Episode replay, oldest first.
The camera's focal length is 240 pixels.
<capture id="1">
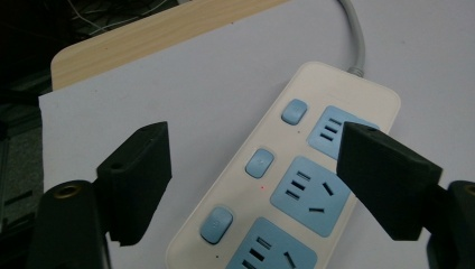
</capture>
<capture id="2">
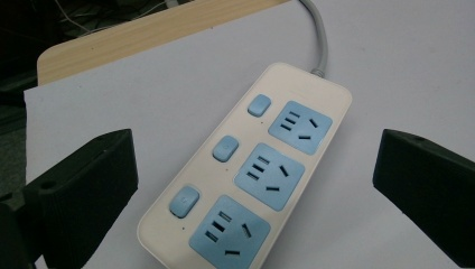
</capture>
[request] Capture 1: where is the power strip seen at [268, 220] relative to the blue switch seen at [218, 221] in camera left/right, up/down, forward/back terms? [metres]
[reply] 0.025 metres to the right; 0.001 metres up; 0.001 metres back.
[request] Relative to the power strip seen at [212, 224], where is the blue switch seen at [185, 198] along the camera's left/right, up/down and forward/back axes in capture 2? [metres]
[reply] 0.016 metres to the left; 0.013 metres up; 0.006 metres forward.
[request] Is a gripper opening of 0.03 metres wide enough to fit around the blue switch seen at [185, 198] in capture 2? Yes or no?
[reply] Yes.
